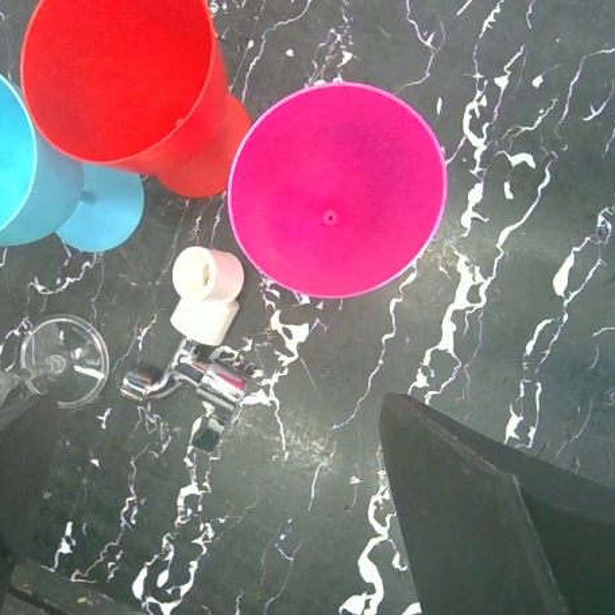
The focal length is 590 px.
Query: Getting the red cup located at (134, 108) to the pink bowl located at (336, 185) means moving it which way on screen, right or left?
Result: right
Query: if the fingers only open to 7 inches, is the pink bowl located at (336, 185) too wide for them? (yes/no)
Result: No.
